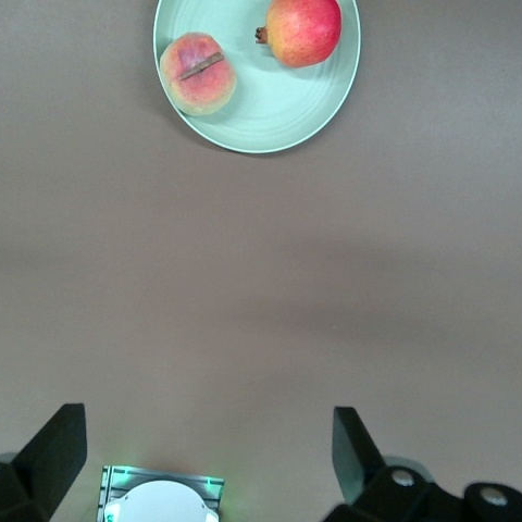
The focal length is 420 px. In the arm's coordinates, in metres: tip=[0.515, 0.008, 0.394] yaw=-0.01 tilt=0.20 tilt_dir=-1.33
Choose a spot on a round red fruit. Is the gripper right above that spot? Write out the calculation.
Round red fruit: at (303, 29)
Where the gripper would land: (214, 216)
Error right in the picture ≈ 0.092 m
Error up in the picture ≈ 0.199 m
Picture right, in the arm's axes = (cos(yaw), sin(yaw)) = (cos(-0.01), sin(-0.01)) = (1.000, -0.010)
Picture up, in the arm's axes = (-sin(yaw), cos(yaw)) = (0.010, 1.000)
Move = error right * picture right + error up * picture up = 0.092 * (1.000, -0.010) + 0.199 * (0.010, 1.000) = (0.094, 0.198) m
Goal = tip + move = (0.515, 0.008) + (0.094, 0.198) = (0.609, 0.206) m
Length of the move = sqrt(0.094^2 + 0.198^2) = 0.219 m
Lined up (within 0.02 m)? 0.219 >= 0.02, so no
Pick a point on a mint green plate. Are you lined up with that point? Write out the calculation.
Mint green plate: at (260, 109)
Where the gripper would land: (214, 216)
Error right in the picture ≈ 0.058 m
Error up in the picture ≈ 0.129 m
Picture right, in the arm's axes = (cos(yaw), sin(yaw)) = (cos(-0.01), sin(-0.01)) = (1.000, -0.010)
Picture up, in the arm's axes = (-sin(yaw), cos(yaw)) = (0.010, 1.000)
Move = error right * picture right + error up * picture up = 0.058 * (1.000, -0.010) + 0.129 * (0.010, 1.000) = (0.059, 0.128) m
Goal = tip + move = (0.515, 0.008) + (0.059, 0.128) = (0.574, 0.136) m
Length of the move = sqrt(0.059^2 + 0.128^2) = 0.141 m
Lined up (within 0.02 m)? 0.141 >= 0.02, so no
